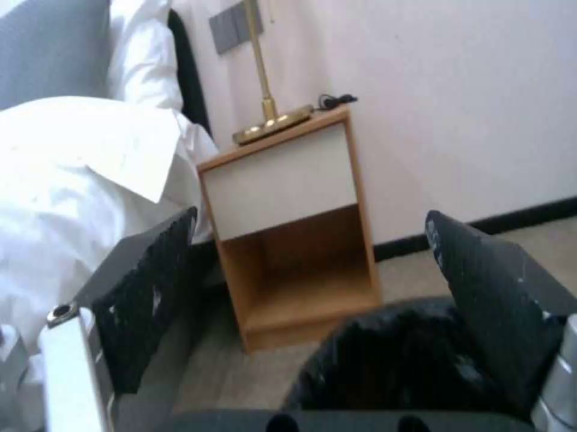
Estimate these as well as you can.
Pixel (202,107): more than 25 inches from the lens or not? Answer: Yes
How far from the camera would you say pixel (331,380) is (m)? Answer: 0.315 meters
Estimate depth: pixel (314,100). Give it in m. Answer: 0.950 meters
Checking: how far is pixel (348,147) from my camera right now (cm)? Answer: 64.8 centimeters
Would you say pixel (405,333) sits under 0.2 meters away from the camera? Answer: No
